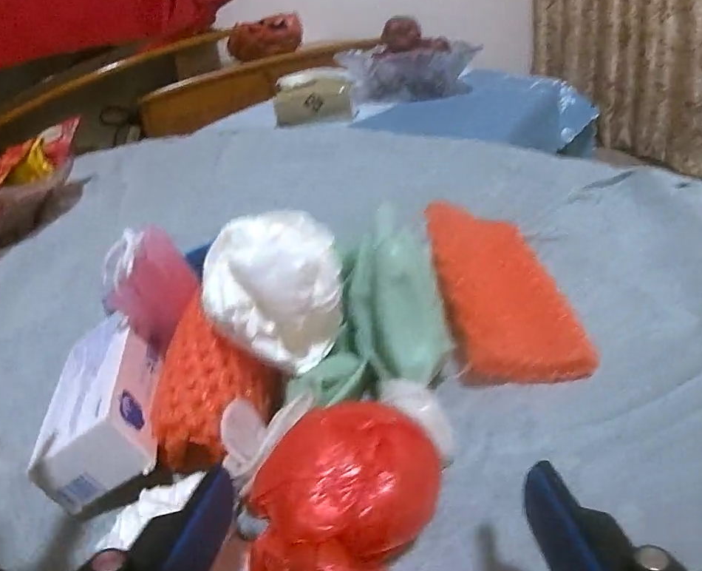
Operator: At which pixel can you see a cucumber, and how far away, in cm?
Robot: I don't see the cucumber anywhere in the frame.
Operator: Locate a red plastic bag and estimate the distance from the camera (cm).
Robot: (343, 509), 10.4 cm
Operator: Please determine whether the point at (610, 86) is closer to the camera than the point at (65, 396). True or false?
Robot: False
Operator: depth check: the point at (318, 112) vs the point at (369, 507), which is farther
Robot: The point at (318, 112)
